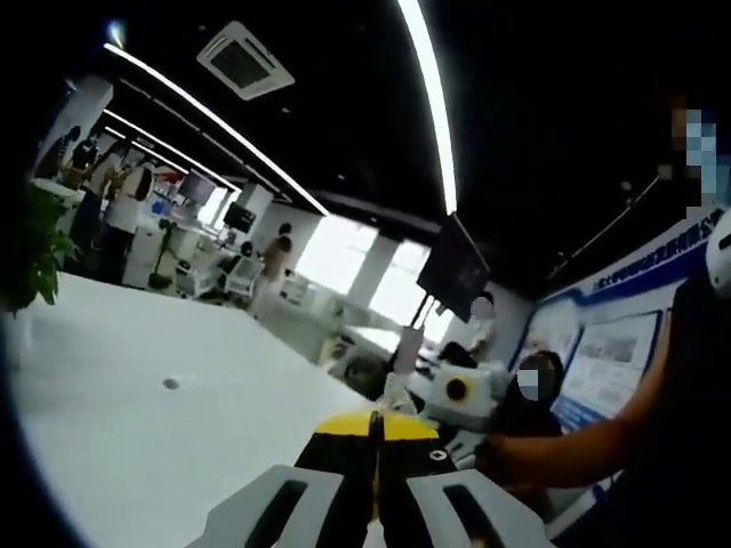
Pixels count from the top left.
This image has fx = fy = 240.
estimated depth of the point at (272,349) (meters) ... 0.9
closest to lens, the point at (312,222) or the dark wall monitor at (454,265) ... dark wall monitor at (454,265)
the point at (222,432) distance from lens (meters) ... 0.4
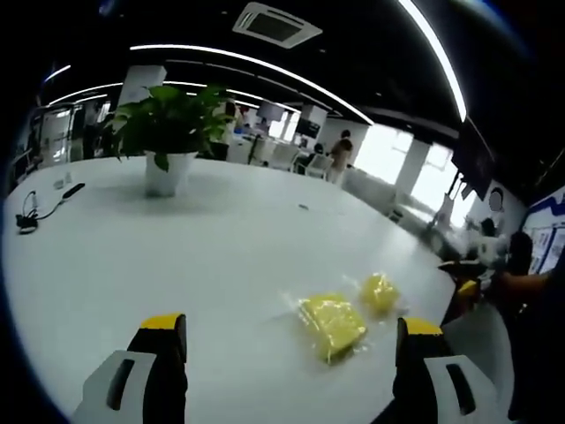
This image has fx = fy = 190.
estimated depth of the square block at (331,325) (meters) ... 0.2
closest to lens, the rounder block at (380,291) or the point at (385,127) ... rounder block at (380,291)
the large white table at (177,256) distance from lens (meters) ... 0.3
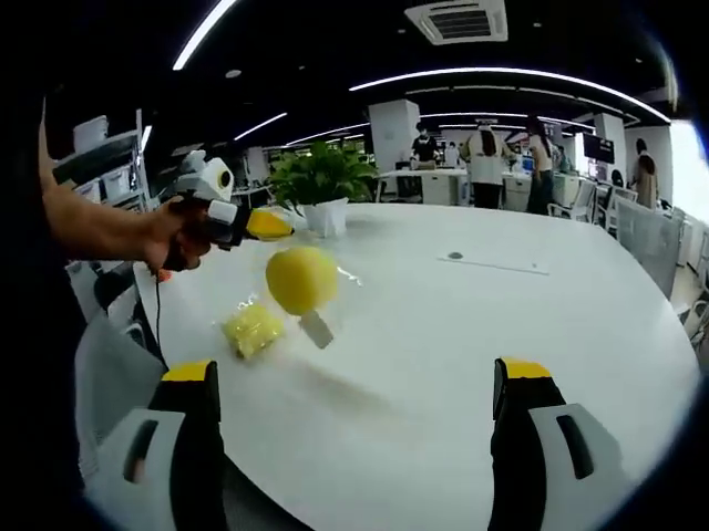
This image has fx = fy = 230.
estimated depth of the potted plant at (321,183) (meters) ... 0.7
closest to lens, the white table at (499,321) or the round yellow silicone block at (302,280) ... round yellow silicone block
the small round port at (455,256) distance from lens (meters) ... 0.6
